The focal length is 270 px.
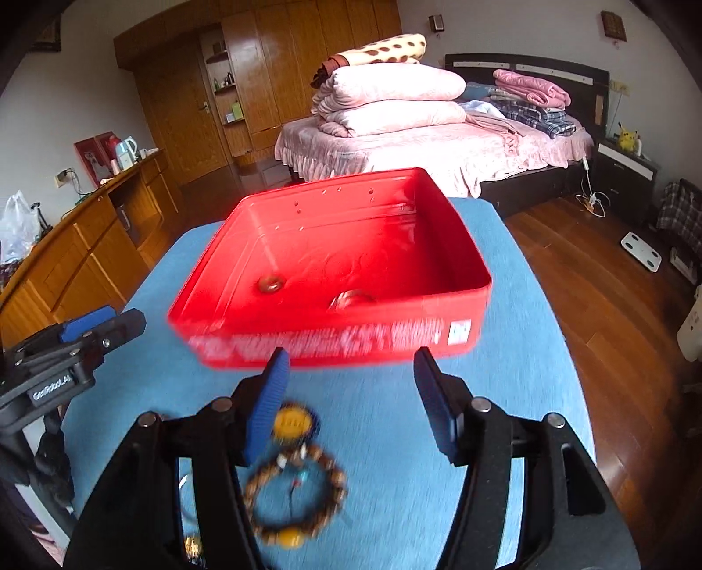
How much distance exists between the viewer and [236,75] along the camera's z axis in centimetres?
217.5

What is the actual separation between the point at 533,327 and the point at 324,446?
19.8 centimetres

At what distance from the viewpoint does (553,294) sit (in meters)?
0.83

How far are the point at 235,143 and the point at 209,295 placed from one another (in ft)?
11.52

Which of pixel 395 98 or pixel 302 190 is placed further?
pixel 395 98

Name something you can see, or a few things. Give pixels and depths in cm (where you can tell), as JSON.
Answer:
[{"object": "blue table", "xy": [518, 351], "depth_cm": 18.6}, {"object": "red plastic box", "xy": [476, 263], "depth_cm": 17.9}, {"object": "brown bead bracelet", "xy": [294, 496]}, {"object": "yellow pendant", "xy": [293, 421], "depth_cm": 17.0}, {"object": "thin silver bangle", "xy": [351, 300]}, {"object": "bed", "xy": [439, 145], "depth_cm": 86.9}]

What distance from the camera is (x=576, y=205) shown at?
1.25 metres

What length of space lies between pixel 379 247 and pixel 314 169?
3.700 feet

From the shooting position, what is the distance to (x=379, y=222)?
1.159 ft

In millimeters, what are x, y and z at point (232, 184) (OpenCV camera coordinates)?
(-1294, -1111, 2560)

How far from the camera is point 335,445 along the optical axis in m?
0.16

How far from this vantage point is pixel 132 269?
3.329 ft

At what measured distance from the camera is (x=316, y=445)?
6.14 inches

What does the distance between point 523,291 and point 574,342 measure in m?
0.75

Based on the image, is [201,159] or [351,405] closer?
[351,405]

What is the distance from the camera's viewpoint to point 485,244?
29.2cm

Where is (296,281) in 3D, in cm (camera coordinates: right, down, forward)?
(-6.1, -0.6, 29.4)

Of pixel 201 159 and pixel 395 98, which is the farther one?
pixel 201 159
